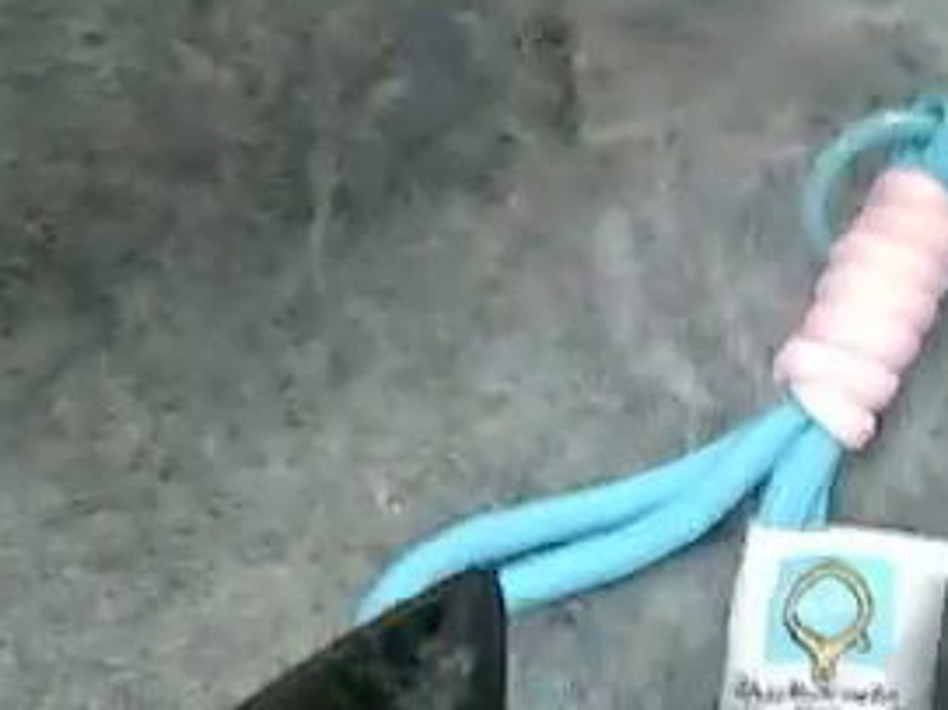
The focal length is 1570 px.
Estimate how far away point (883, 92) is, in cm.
21.4
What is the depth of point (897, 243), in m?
0.208
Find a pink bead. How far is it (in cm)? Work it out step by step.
Position in the image: (883, 309)
Opposite edges: (815, 414), (939, 182)
Apparent size = √((939 - 815)² + (414 - 182)²) = 263 px
Actual size ≈ 3.5 cm
Distance = focal length × actual size / apparent size = 1570 × 3.5 / 263 = 20.9 cm
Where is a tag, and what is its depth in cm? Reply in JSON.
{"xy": [834, 648], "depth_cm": 20.8}
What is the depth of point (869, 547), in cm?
20.9
